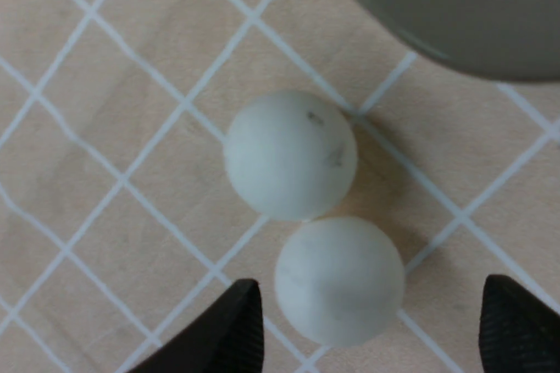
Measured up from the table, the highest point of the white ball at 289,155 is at 1.4 inches.
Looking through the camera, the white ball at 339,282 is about 5.1 inches away.
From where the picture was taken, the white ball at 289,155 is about 5.0 inches away.
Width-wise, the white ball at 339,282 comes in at 1.4 inches.
